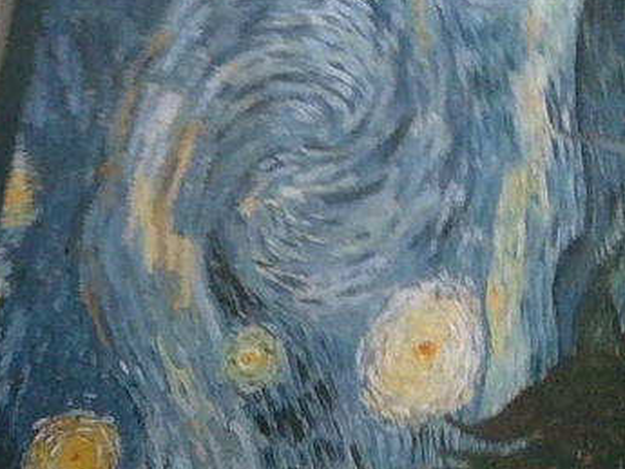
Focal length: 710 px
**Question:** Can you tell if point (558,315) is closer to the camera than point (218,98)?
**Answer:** No.

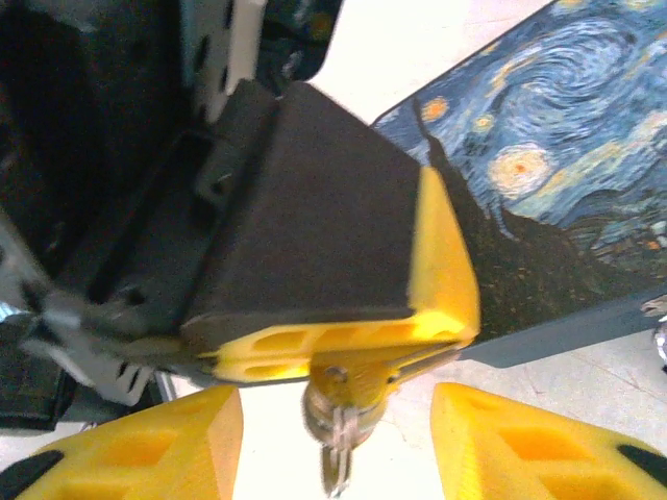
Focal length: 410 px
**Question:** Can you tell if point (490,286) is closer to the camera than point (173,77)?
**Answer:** No.

